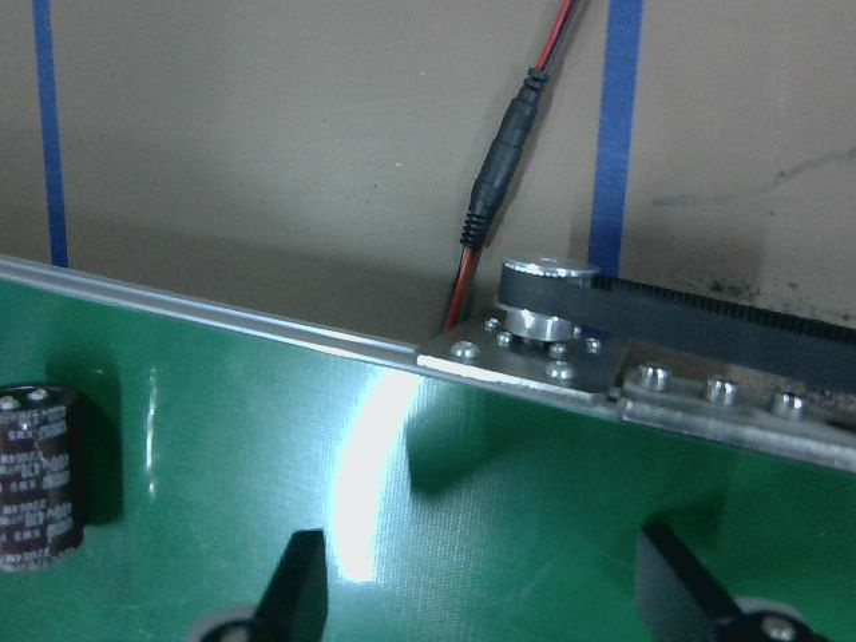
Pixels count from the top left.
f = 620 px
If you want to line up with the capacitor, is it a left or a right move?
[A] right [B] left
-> B
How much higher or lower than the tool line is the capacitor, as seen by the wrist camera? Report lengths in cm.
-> Up: 0.9 cm.
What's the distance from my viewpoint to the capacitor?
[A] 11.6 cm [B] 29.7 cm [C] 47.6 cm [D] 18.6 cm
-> D
